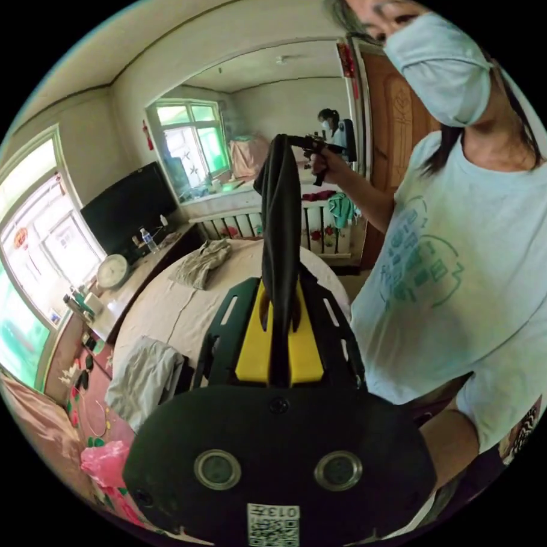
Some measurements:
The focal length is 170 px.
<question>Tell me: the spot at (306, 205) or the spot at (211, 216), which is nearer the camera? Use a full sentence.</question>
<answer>Comparing how far the spot at (306, 205) and the spot at (211, 216) are from the camera, the nearer is the spot at (306, 205).</answer>
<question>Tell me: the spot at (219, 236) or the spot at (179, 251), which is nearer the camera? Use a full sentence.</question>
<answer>Comparing how far the spot at (219, 236) and the spot at (179, 251) are from the camera, the nearer is the spot at (179, 251).</answer>
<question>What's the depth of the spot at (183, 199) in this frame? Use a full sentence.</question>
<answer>The distance from the camera to the spot at (183, 199) is 5.1 ft.</answer>
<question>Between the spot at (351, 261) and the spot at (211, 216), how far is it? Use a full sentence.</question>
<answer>The spot at (211, 216) and the spot at (351, 261) sit about 4.5 ft from each other.</answer>
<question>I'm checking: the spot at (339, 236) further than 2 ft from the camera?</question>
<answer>Yes.</answer>
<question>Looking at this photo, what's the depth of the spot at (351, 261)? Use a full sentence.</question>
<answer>Along the camera's viewing axis, the spot at (351, 261) is 4.8 ft out.</answer>
